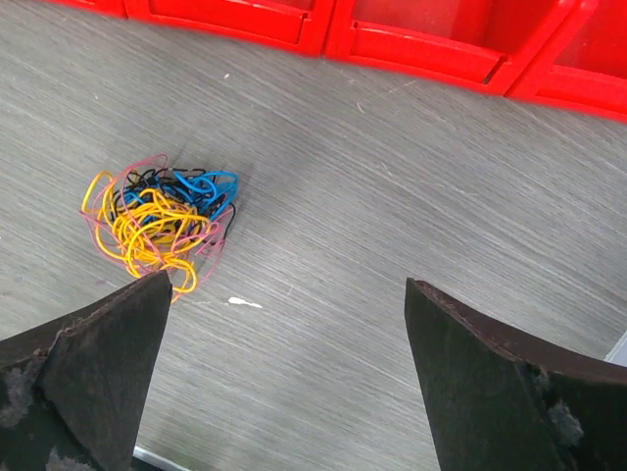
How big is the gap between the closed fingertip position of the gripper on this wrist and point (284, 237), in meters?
0.169

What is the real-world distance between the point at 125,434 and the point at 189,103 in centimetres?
23.6

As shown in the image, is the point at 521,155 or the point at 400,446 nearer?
the point at 521,155

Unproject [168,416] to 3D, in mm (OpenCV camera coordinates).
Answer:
(-119, 147, 337)

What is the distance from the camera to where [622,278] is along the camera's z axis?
347 millimetres

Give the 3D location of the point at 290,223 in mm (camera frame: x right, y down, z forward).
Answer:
(-18, -9, 315)

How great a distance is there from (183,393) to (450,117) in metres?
0.295

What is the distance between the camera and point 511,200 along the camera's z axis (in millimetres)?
326

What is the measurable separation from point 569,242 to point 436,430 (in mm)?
278

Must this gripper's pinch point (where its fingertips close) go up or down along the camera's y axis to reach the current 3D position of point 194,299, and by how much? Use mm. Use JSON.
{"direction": "down", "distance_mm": 32}

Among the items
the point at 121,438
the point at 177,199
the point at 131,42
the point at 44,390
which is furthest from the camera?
the point at 131,42

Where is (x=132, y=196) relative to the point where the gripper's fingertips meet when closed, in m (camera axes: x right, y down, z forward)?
(-0.105, -0.042, 0.115)

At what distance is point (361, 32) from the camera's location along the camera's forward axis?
0.249 meters

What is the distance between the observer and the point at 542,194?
32.8 centimetres

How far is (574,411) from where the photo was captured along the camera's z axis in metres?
0.062

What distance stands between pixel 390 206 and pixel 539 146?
0.118m

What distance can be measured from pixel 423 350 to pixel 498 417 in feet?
0.150

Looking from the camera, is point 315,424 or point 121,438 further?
point 315,424

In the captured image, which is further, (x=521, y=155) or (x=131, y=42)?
(x=521, y=155)

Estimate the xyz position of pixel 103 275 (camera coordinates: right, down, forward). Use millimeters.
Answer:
(-158, 30, 311)

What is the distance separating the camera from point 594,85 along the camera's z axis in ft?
0.878

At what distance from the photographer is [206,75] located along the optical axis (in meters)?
0.290

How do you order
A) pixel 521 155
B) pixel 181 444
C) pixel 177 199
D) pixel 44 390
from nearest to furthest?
pixel 44 390 → pixel 177 199 → pixel 521 155 → pixel 181 444

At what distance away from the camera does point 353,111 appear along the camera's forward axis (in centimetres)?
30.3

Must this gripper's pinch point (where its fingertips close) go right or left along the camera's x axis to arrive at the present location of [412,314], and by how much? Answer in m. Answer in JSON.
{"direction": "right", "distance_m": 0.043}

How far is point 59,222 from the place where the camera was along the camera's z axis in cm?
30.0

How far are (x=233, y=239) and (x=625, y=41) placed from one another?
0.314 meters
